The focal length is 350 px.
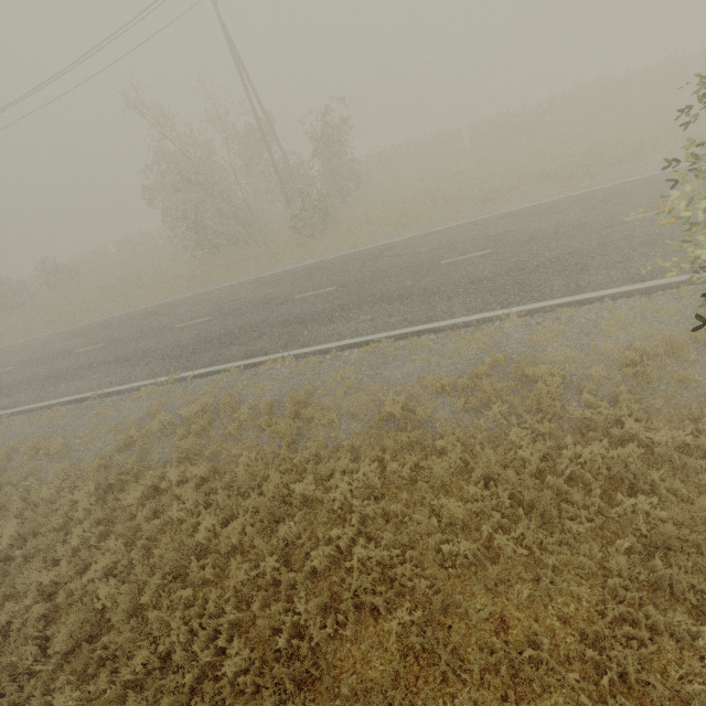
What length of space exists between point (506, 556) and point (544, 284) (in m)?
7.60

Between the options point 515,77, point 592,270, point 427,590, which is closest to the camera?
point 427,590

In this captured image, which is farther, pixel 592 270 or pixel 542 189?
pixel 542 189

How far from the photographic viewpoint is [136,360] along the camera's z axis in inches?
569

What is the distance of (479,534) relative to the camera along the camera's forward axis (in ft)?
19.7

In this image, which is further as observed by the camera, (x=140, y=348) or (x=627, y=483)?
(x=140, y=348)

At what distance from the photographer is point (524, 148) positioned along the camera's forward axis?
21.0 m

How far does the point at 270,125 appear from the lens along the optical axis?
21.5 meters

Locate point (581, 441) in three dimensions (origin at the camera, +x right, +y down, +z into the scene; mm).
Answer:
(4352, 1688, 6711)

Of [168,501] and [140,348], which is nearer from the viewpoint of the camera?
[168,501]

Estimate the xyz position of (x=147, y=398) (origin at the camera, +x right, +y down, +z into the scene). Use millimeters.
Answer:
(-7194, 1601, 12344)

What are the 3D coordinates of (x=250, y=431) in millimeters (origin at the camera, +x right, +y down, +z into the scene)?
(-2733, 2112, 9453)

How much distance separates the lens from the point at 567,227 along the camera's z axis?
1214cm

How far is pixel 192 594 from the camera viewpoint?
22.1 ft

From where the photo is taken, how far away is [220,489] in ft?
25.9

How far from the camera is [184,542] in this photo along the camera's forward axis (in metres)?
7.13

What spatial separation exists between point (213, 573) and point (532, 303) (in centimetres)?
989

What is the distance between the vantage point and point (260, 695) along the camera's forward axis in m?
5.22

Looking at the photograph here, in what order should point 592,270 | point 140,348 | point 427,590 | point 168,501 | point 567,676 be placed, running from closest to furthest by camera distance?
1. point 567,676
2. point 427,590
3. point 168,501
4. point 592,270
5. point 140,348

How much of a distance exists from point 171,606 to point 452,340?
335 inches
